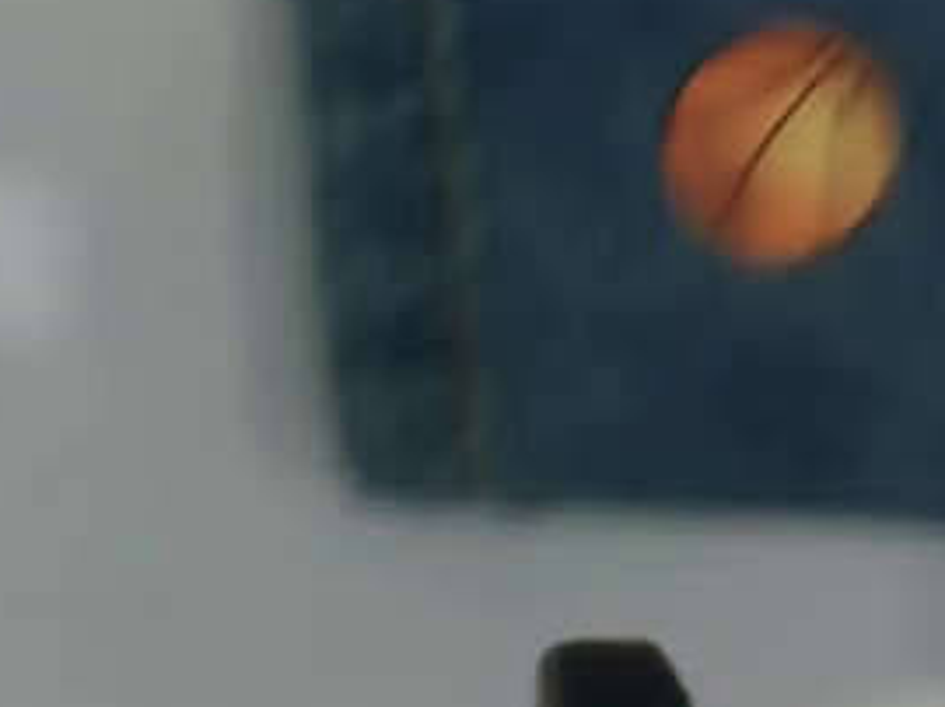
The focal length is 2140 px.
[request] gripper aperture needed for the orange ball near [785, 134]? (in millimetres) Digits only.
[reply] 30
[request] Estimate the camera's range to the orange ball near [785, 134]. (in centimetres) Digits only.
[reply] 25.6
